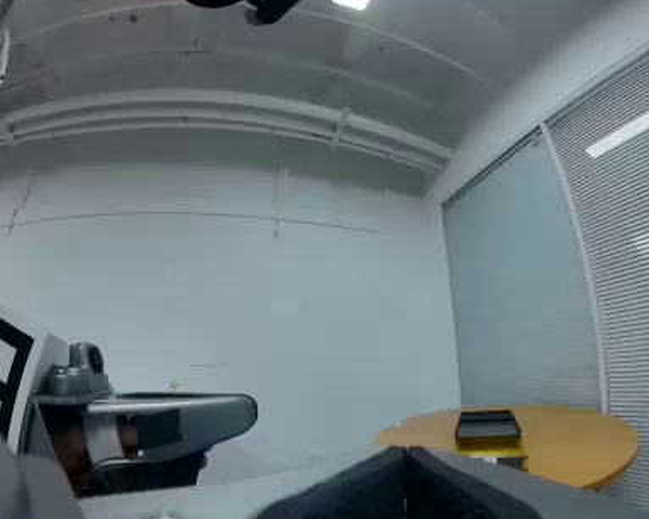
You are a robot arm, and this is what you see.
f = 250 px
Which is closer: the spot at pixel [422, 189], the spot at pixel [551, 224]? spot at pixel [551, 224]
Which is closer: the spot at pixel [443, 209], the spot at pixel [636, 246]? spot at pixel [636, 246]
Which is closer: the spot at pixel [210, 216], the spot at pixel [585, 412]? spot at pixel [585, 412]
